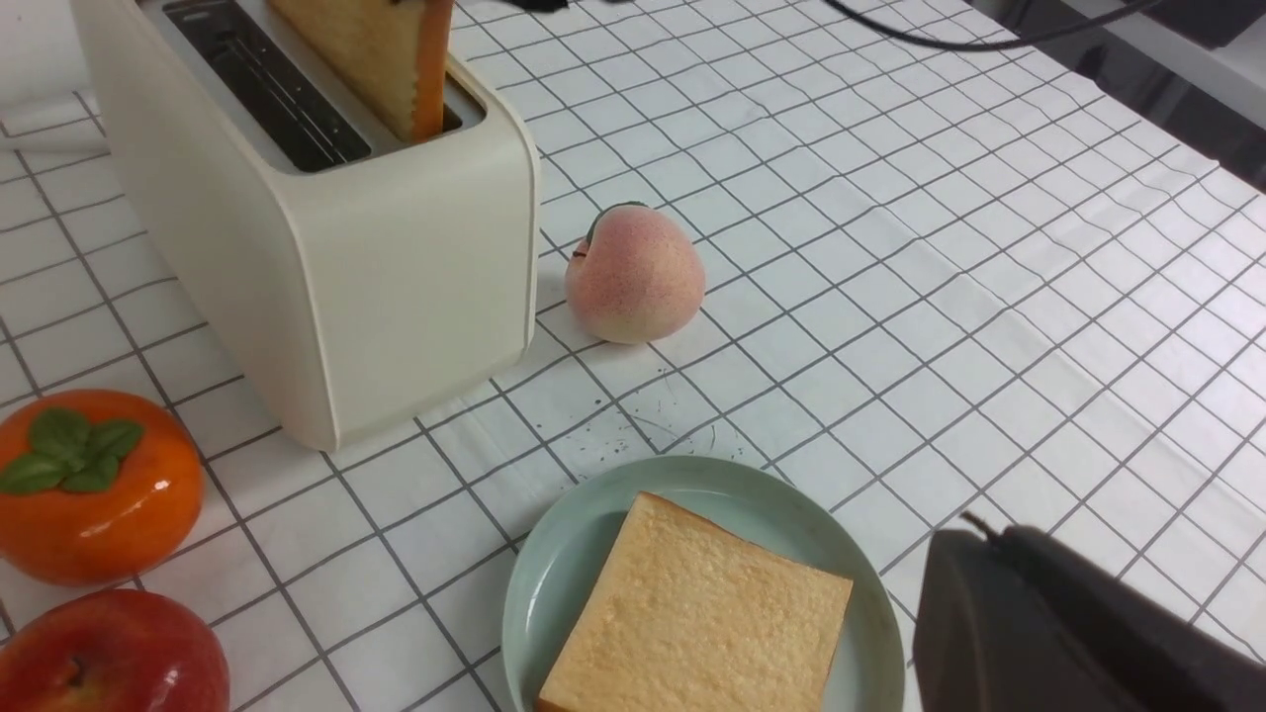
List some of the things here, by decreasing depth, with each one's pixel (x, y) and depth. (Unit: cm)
pink peach: [636, 277], 49.1 cm
green plate: [556, 571], 43.4 cm
toasted bread slice: [683, 612], 39.1 cm
toasted bread slice: [392, 55], 36.8 cm
orange persimmon: [98, 487], 36.2 cm
white toaster: [361, 279], 35.5 cm
red apple: [116, 650], 31.1 cm

